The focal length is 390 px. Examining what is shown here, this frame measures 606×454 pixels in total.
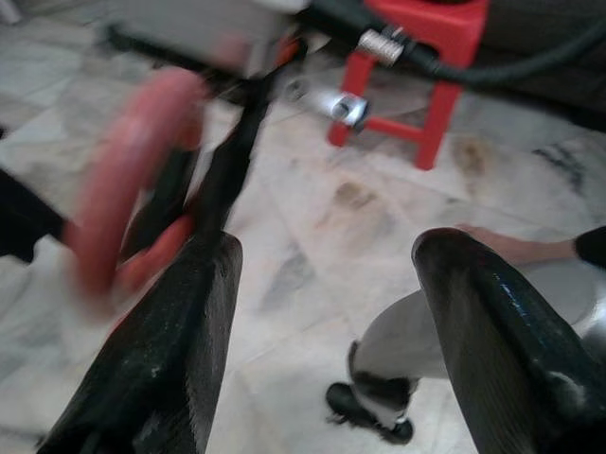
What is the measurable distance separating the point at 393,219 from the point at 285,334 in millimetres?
406

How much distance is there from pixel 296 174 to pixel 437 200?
1.284ft

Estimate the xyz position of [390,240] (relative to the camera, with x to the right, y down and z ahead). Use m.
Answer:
(0.218, 0.019, 0.973)

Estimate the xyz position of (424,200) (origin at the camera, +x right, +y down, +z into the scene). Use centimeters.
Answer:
(32.5, -8.8, 103.1)

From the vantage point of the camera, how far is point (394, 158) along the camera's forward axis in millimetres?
1098

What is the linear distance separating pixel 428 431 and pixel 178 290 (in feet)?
2.731

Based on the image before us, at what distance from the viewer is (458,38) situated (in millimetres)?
847

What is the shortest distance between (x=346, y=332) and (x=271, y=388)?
201 millimetres

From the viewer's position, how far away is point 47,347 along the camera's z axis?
852mm

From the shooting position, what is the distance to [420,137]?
104.4cm

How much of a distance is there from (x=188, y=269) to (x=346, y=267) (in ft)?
2.871

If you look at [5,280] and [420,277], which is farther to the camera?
[5,280]

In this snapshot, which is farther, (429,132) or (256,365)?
(429,132)

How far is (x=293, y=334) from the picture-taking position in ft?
2.811

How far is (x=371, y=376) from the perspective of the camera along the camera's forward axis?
485mm

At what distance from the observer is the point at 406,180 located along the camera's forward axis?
1063mm

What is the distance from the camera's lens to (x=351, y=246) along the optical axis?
3.151ft

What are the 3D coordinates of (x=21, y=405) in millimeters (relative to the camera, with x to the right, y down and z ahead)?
(-600, 362, 810)

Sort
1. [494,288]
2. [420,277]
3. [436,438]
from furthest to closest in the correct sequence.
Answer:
[436,438]
[420,277]
[494,288]

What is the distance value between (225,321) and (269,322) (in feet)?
2.660

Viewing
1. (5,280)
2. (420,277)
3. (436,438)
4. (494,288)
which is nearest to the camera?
(494,288)

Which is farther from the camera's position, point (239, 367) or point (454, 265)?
point (239, 367)

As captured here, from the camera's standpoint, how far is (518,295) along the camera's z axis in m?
0.066
